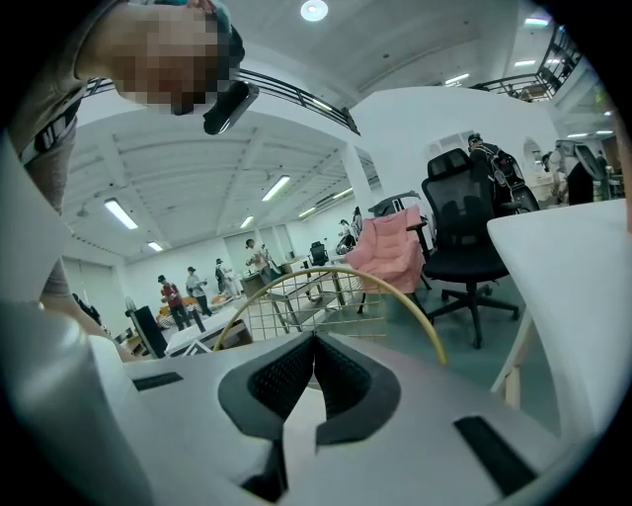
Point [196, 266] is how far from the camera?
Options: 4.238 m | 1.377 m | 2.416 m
4.238 m
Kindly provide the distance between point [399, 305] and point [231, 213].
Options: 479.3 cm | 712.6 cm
479.3 cm
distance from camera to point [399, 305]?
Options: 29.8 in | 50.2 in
50.2 in
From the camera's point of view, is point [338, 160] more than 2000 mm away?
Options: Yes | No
Yes
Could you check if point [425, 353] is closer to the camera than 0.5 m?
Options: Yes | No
No
